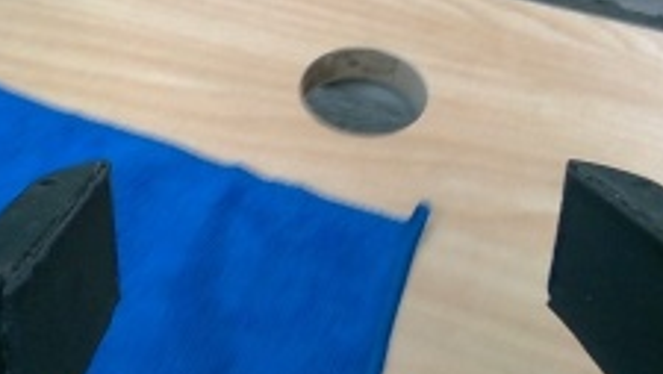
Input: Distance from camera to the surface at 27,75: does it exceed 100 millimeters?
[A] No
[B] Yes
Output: B
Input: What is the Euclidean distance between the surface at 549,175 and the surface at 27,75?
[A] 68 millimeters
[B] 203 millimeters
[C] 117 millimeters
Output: B
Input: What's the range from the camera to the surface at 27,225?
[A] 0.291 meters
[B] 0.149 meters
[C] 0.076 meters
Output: C
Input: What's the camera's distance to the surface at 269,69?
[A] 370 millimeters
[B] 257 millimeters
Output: B
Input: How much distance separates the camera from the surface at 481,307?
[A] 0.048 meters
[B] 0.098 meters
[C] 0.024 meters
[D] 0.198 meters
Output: D
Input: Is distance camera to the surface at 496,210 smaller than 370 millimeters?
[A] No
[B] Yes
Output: B
